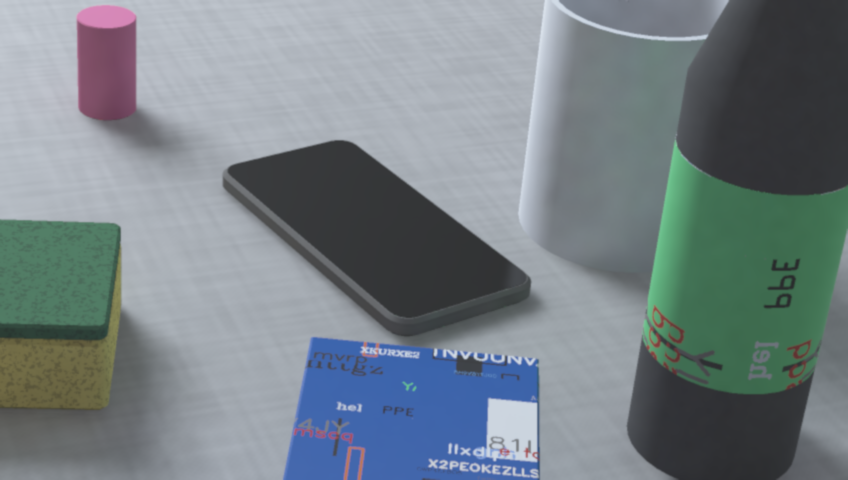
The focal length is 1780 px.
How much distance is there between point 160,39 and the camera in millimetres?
889

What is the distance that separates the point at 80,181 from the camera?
75.7 centimetres

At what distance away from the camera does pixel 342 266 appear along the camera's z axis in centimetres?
69.8

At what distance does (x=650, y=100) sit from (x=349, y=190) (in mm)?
139

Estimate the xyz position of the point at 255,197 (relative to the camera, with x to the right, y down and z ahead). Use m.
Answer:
(-0.070, -0.018, 0.741)

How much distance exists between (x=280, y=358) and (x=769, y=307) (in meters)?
0.185

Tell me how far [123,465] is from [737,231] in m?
0.216

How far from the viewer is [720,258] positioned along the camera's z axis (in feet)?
1.857

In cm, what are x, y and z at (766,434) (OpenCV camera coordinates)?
(11.5, 6.5, 59.9)

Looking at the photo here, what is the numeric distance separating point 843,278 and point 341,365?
285 mm

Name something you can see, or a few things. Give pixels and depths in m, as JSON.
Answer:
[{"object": "mug", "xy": [607, 125], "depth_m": 0.698}, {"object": "cylinder", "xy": [107, 62], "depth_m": 0.793}]

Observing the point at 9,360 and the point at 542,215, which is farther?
the point at 542,215

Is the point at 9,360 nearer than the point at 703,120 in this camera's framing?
No

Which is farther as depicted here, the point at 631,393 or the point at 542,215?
the point at 542,215

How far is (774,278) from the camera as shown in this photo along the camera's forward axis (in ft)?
1.854

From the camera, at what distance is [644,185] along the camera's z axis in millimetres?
708

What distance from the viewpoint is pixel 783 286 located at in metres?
0.567

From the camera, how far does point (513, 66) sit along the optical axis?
89.6 centimetres
